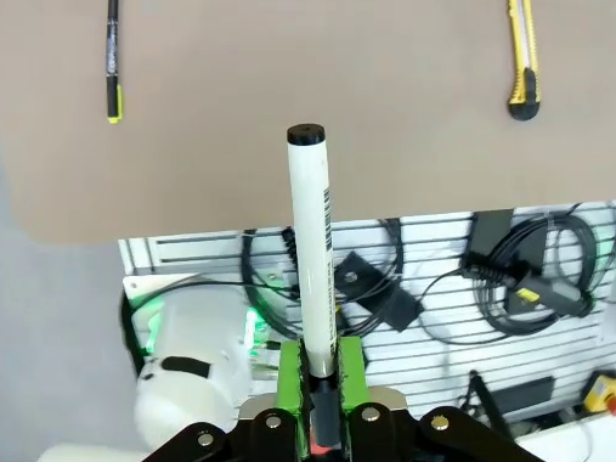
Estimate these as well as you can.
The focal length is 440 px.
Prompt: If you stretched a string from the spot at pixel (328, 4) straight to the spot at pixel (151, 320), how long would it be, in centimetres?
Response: 49.5

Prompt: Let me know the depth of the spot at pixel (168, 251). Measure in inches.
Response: 23.9

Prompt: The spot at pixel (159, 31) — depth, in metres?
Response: 0.370

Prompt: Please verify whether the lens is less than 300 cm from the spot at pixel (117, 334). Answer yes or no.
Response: Yes.

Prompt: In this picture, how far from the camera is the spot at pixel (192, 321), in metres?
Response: 0.545

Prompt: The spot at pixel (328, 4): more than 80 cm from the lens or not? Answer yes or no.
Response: No.

